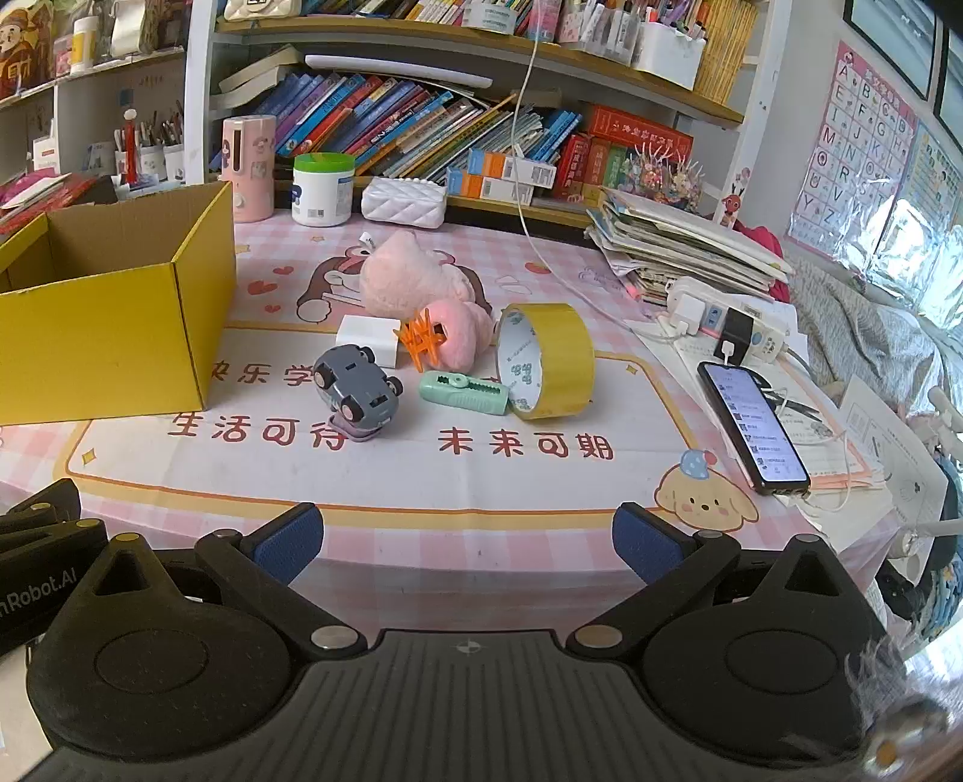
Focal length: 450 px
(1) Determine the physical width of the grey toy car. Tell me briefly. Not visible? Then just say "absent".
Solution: I'd put it at 4cm.
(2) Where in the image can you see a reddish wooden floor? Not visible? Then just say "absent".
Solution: absent
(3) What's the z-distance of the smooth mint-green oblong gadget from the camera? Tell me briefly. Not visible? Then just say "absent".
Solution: The depth is 34cm.
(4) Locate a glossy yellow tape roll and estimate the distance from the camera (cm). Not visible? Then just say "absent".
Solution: <545, 369>, 30cm
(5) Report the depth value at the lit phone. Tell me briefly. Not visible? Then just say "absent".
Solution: It's about 35cm away.
